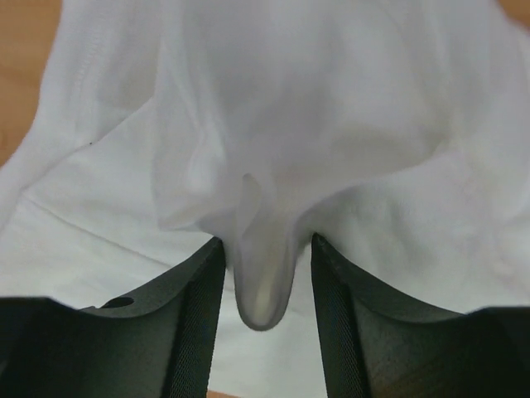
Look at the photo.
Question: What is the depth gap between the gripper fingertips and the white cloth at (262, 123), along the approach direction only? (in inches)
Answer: 1.3 inches

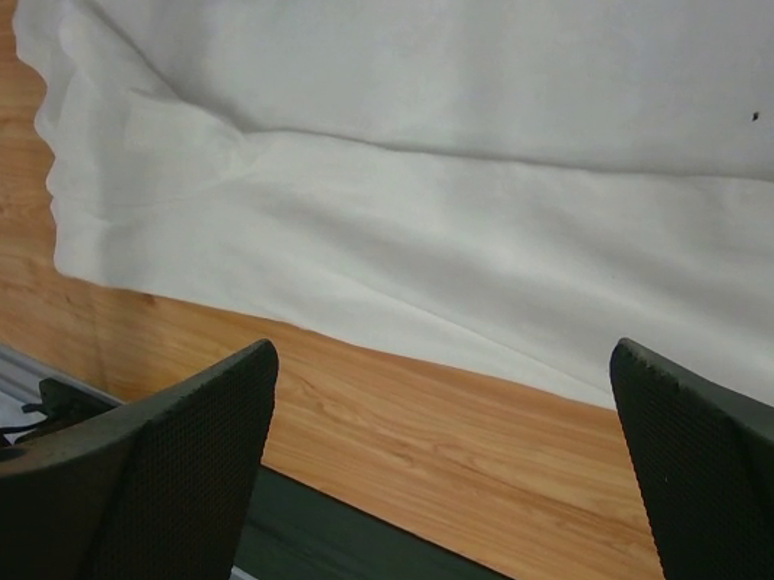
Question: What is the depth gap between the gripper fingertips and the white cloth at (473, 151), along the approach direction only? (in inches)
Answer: 5.8 inches

